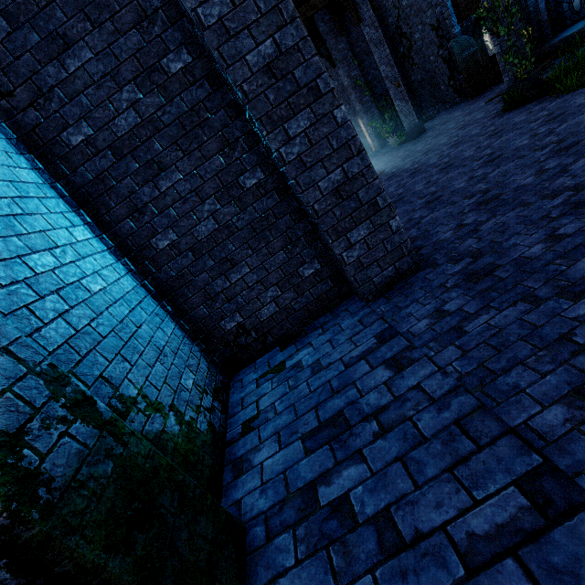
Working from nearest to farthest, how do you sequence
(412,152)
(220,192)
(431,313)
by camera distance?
(431,313)
(220,192)
(412,152)

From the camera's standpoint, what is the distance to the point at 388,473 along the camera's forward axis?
2.22 meters

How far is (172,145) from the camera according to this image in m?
3.78

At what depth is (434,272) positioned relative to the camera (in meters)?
4.00

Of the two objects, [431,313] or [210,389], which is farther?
[210,389]

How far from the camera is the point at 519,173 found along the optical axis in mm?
4965

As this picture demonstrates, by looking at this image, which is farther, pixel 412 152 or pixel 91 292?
pixel 412 152

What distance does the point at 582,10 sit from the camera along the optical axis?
9.52 metres

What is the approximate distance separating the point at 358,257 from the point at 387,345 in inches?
51.9

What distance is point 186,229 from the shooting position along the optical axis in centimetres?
411

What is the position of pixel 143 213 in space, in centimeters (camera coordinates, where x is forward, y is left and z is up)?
(396, 202, 107)

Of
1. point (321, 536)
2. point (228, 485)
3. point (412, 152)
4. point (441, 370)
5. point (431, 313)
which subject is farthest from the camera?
point (412, 152)

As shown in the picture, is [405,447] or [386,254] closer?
[405,447]

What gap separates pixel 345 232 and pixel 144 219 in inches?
108

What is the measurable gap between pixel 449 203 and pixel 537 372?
4.30 meters

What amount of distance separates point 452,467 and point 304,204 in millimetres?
3191

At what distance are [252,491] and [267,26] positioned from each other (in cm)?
477

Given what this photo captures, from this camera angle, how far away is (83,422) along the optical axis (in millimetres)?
1789

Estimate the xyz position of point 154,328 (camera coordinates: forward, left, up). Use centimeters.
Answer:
(374, 176, -46)

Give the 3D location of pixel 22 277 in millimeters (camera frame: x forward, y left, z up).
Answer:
(2408, 2224, 124)

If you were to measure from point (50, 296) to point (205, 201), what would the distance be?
216 cm

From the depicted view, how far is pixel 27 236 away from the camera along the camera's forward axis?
2.74 m

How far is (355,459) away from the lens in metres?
2.49
